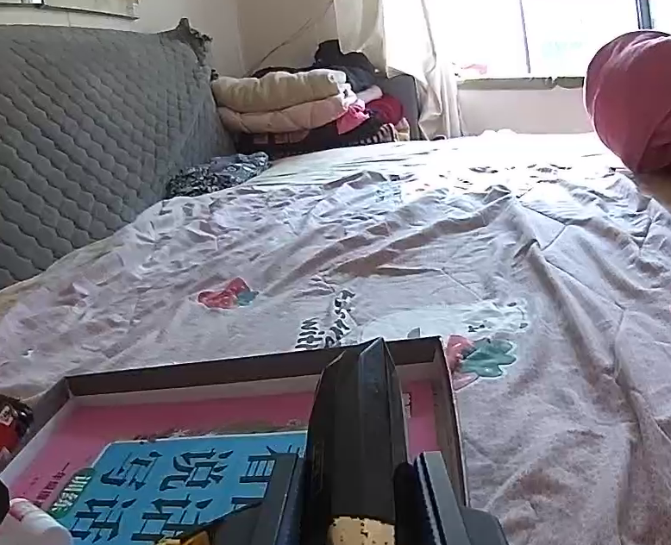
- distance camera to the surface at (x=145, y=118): 1.435 meters
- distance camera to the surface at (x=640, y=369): 0.299 meters
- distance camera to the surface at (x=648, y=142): 0.854 meters
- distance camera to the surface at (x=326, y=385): 0.131 meters
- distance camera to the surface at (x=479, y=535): 0.082 meters
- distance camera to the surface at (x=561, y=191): 0.790 meters
